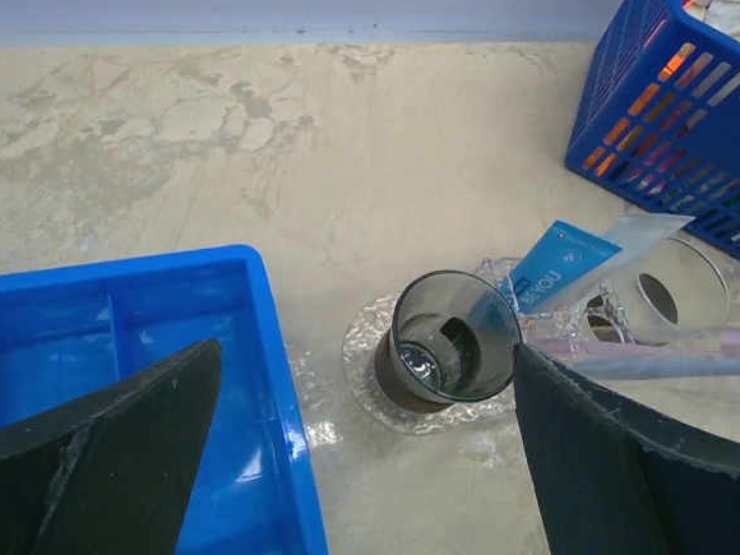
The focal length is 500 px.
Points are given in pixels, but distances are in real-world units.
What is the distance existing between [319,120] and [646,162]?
12.93 inches

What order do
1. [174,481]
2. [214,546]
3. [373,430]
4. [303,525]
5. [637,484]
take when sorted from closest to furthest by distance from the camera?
[637,484] → [174,481] → [303,525] → [214,546] → [373,430]

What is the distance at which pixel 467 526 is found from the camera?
1.169 feet

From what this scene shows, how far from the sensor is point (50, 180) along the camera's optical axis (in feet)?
1.301

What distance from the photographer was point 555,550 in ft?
0.359

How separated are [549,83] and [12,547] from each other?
0.651 metres

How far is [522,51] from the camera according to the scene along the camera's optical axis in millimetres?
610

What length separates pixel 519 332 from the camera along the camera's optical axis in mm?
300

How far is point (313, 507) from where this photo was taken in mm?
264

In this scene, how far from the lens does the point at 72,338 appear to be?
0.344 meters

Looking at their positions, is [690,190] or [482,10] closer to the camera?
[690,190]

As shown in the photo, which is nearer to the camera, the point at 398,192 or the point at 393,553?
the point at 393,553

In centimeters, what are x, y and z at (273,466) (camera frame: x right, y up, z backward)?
(-6.5, -12.9, -34.2)

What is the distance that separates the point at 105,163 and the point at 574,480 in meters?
0.429

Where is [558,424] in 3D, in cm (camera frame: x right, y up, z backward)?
(4.1, -3.2, -10.8)

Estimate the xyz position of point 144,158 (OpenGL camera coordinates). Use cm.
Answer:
(-18.9, 10.0, -42.4)

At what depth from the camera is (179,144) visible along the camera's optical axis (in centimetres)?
43.7

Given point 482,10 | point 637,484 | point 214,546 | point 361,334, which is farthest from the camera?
point 482,10

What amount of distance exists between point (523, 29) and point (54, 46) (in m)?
0.529

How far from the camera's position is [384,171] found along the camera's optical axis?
0.477 metres

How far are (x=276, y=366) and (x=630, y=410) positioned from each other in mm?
225

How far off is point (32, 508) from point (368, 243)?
375 mm

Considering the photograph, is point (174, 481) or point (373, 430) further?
point (373, 430)
